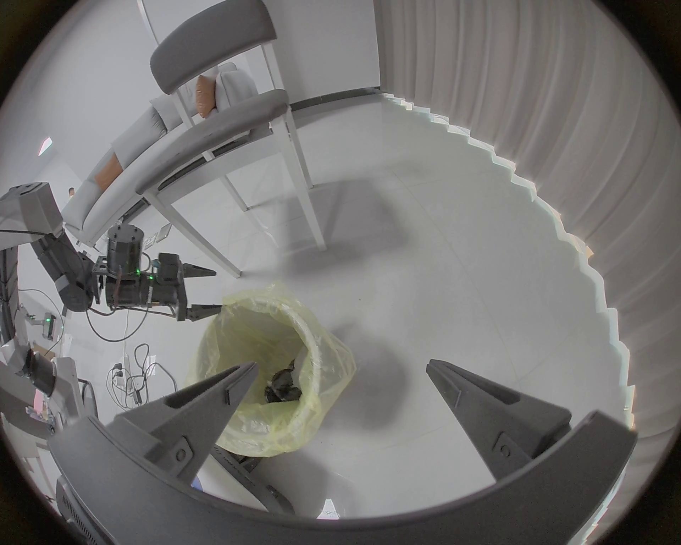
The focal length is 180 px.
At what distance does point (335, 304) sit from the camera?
1.713 feet

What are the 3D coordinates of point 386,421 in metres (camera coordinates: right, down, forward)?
(0.110, 0.356, 0.361)

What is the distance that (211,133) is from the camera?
0.227 meters

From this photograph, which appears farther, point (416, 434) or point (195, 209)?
point (195, 209)

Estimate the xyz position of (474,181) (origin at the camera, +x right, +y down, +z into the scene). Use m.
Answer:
(0.624, -0.423, 0.687)

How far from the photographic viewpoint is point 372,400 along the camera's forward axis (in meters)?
0.391

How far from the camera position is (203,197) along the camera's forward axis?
3.192ft

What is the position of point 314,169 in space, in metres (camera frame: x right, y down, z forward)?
(-0.130, -0.531, 0.869)

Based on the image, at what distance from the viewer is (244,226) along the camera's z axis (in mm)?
745

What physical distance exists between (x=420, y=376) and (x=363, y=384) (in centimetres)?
14.5

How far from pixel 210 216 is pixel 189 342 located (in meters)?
0.652

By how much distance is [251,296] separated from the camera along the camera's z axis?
289 millimetres

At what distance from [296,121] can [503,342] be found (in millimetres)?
2013

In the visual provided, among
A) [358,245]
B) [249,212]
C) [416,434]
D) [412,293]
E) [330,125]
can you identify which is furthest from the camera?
[330,125]

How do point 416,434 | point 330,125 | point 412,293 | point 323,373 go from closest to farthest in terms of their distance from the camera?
1. point 323,373
2. point 416,434
3. point 412,293
4. point 330,125

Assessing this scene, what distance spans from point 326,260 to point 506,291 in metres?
0.587

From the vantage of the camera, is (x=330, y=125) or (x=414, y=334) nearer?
(x=414, y=334)

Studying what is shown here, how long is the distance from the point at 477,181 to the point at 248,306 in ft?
3.348

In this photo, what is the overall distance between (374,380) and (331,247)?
0.420 metres

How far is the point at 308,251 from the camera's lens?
0.625 metres

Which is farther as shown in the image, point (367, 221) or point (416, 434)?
point (367, 221)

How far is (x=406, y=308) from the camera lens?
48.4cm

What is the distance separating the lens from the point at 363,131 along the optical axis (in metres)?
1.043
